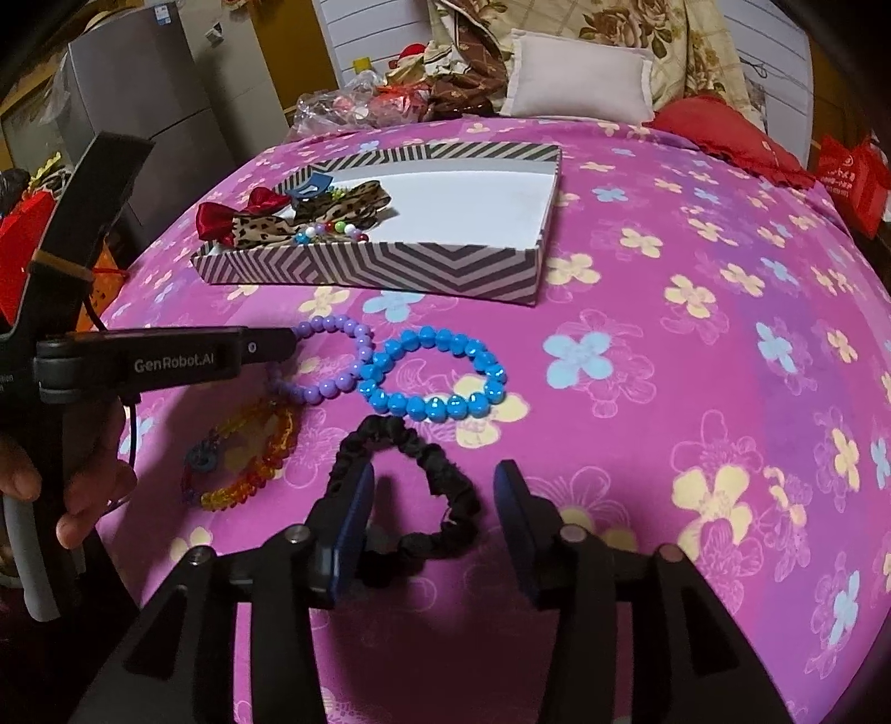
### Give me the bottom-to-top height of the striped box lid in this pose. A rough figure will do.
0.03 metres.

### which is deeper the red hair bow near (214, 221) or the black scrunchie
The red hair bow.

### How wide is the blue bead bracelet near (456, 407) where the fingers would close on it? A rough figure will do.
0.07 metres.

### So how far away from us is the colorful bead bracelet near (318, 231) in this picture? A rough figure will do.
0.26 metres.

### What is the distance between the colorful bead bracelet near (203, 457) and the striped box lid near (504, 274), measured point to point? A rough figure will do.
0.19 metres.

